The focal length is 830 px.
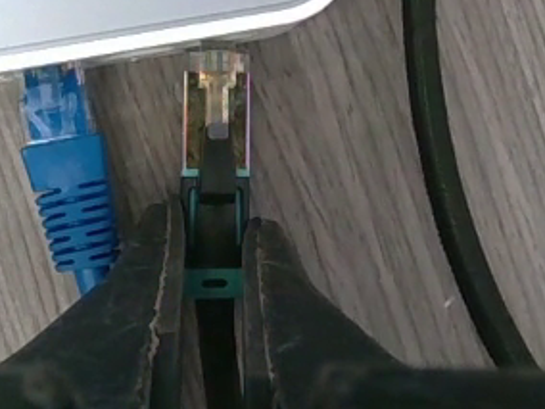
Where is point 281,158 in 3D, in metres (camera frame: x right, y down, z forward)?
(0.001, -0.009, 0.156)

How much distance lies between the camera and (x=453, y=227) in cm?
15.0

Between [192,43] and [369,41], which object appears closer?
[192,43]

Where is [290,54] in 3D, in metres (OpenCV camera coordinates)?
(0.003, -0.028, 0.155)

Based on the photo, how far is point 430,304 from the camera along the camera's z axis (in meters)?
0.163

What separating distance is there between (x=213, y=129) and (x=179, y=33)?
0.018m

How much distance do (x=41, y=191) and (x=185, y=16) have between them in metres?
0.039

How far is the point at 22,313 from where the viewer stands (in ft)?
0.491

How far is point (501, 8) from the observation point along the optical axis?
0.162m

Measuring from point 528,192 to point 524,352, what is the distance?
3.0 centimetres

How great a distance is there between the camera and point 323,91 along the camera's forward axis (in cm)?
15.6

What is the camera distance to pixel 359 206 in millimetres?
159

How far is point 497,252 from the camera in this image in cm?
16.4

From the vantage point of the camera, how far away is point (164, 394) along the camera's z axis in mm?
92

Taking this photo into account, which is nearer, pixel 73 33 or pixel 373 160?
pixel 73 33

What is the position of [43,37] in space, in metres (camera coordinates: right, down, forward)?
(-0.036, -0.026, 0.126)

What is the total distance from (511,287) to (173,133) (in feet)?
0.236

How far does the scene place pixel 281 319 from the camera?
0.095 m

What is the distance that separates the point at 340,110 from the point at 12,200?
0.063m
